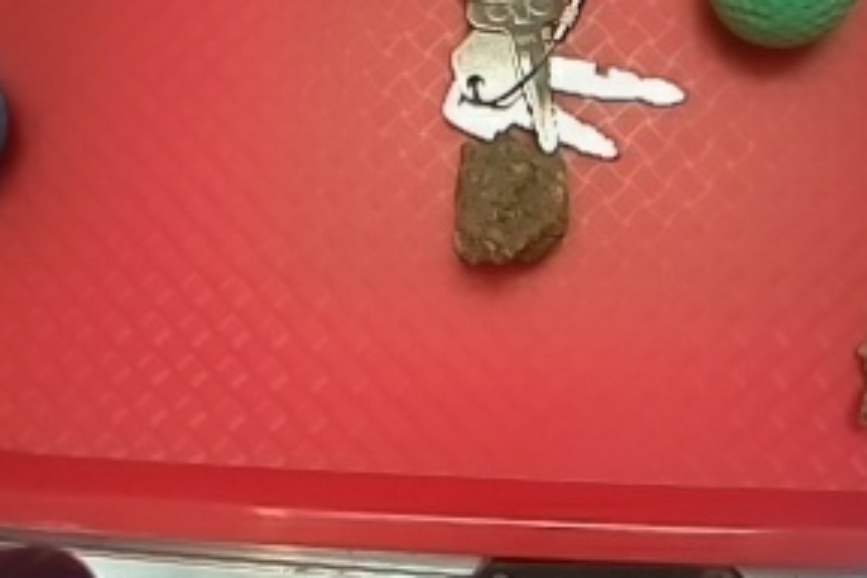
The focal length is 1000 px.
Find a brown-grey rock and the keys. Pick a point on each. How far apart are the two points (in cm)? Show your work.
Brown-grey rock: pixel (507, 200), depth ≈ 29.0 cm
Keys: pixel (534, 46), depth ≈ 30.1 cm
Difference in the image plane ≈ 4.8 cm
Depth difference = 30.1 − 29.0 = 1.1 cm
Total distance = √(difference in the image plane² + depth difference²) = √(4.8² + 1.1²) = 4.9 cm
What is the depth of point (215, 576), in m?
0.300
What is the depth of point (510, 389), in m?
0.294
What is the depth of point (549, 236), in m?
0.292
